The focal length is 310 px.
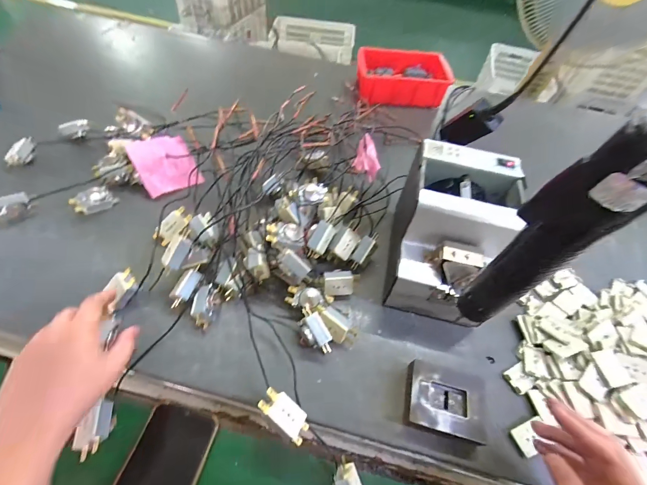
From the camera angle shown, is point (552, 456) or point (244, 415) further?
point (244, 415)

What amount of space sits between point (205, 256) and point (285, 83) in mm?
632

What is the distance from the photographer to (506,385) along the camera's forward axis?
0.367 meters

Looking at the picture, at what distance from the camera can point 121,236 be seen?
45.6 cm

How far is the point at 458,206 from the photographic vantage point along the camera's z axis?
1.038ft

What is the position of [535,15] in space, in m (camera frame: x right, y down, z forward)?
(0.536, -0.574, 0.776)

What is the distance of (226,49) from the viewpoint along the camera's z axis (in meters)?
1.832

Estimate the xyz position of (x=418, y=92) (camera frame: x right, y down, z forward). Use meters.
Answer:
(0.200, -0.319, 0.652)

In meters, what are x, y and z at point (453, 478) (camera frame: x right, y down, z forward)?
(0.140, 0.256, 0.333)

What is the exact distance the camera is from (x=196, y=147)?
1.612 feet

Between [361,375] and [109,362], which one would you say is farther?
[361,375]

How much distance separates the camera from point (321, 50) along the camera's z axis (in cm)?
170.0

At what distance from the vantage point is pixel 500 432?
1.113 feet

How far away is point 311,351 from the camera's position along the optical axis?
373mm

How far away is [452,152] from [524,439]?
1.080ft

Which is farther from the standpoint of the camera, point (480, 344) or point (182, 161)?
point (182, 161)

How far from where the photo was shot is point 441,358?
1.244 ft

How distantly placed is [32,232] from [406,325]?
0.535 metres

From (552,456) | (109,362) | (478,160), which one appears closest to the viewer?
(552,456)

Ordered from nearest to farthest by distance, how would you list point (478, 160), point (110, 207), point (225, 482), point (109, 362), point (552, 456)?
point (552, 456)
point (109, 362)
point (225, 482)
point (478, 160)
point (110, 207)

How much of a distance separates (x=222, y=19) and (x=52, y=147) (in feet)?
5.408

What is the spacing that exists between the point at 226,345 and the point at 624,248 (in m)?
0.628

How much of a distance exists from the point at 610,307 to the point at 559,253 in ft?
1.037
